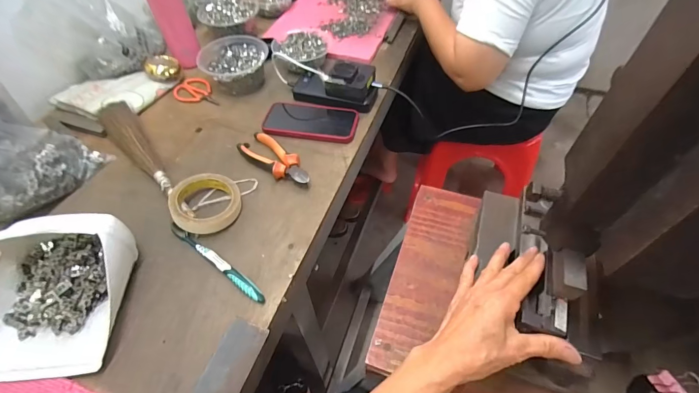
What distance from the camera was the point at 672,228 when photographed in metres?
0.208

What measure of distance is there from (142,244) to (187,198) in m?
0.087

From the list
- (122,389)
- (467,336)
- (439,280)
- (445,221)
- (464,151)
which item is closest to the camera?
(467,336)

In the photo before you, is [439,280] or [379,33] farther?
[379,33]

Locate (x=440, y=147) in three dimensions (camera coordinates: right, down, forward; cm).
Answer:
(26.4, -14.4, 103.0)

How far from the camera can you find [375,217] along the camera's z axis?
131.4 centimetres

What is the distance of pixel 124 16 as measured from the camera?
0.733 metres

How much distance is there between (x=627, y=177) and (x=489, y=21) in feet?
1.699

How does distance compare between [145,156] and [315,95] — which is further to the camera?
[315,95]

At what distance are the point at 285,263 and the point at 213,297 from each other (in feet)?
0.326

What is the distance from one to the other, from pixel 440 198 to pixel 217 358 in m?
0.394

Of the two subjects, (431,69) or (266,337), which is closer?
(266,337)

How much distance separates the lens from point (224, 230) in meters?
0.510

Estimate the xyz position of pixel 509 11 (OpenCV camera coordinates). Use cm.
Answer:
(29.0, -33.5, 64.2)

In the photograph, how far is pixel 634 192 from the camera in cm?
24.7

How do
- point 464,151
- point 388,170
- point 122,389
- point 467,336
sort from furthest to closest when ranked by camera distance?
1. point 388,170
2. point 464,151
3. point 122,389
4. point 467,336

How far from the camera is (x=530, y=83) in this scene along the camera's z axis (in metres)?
0.781

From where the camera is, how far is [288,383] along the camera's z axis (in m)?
0.850

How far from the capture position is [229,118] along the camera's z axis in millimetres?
660

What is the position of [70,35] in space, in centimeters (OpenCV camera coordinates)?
(-57.8, -33.3, 73.4)

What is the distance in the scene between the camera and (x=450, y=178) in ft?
5.062

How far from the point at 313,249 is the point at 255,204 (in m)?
0.115

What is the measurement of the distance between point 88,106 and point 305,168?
438mm
